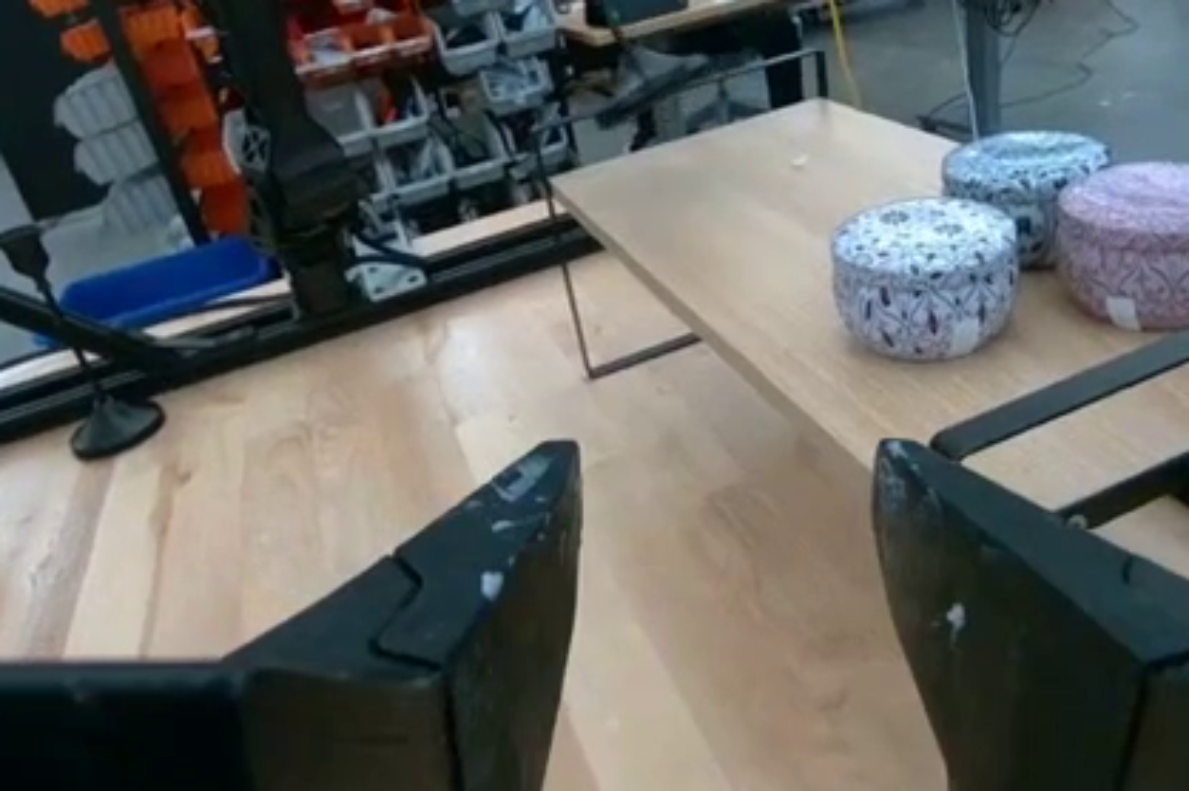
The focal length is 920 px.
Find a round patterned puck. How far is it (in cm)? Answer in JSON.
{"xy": [923, 251], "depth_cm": 29.8}
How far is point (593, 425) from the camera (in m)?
0.589
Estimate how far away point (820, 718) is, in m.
0.367
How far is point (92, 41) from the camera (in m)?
2.487
